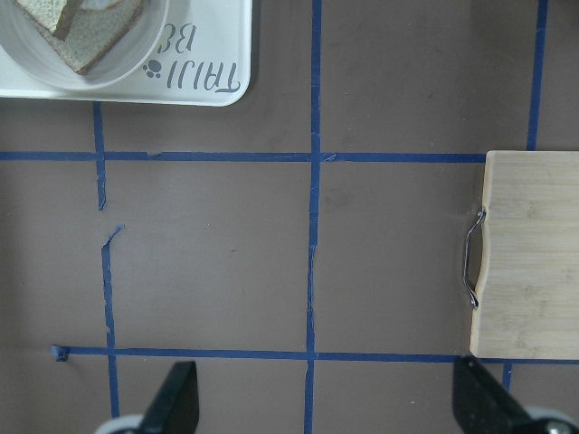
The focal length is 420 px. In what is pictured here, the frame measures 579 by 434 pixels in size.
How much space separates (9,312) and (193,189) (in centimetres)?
27.9

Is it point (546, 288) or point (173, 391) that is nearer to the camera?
point (173, 391)

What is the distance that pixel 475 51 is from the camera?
1.469 feet

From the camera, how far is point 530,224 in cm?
46.0

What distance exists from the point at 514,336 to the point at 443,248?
13.1 cm

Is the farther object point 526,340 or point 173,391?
point 526,340

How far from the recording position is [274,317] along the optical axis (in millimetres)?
503

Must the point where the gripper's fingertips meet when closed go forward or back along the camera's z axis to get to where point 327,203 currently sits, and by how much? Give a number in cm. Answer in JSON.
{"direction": "forward", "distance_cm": 31.9}

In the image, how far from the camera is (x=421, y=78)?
454 mm

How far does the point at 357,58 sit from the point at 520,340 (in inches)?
14.58

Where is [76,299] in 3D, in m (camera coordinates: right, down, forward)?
(-0.263, 0.103, 0.503)

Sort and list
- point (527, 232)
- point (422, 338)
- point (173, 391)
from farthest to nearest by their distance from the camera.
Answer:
point (422, 338), point (527, 232), point (173, 391)

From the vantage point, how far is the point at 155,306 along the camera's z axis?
0.50m

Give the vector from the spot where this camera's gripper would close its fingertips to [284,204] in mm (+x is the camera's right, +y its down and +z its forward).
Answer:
(-23, -71, 321)

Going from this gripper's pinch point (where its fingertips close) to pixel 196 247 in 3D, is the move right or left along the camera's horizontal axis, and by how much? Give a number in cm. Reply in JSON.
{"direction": "left", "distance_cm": 12.5}

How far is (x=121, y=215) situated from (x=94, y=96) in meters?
0.14

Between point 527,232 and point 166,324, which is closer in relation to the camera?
point 527,232

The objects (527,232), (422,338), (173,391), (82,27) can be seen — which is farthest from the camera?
(422,338)

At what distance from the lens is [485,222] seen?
46.4 centimetres

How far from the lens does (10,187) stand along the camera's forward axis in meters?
0.48

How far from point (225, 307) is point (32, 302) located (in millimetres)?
236

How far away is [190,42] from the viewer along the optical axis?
45.5cm

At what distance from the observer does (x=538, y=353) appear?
483 mm

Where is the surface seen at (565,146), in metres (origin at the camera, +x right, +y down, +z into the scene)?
(0.300, -0.075, 0.460)

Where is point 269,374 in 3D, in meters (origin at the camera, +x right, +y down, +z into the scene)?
(-0.032, 0.198, 0.515)

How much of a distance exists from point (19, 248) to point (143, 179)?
17.4 cm

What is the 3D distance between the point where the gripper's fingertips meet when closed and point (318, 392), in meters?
0.39
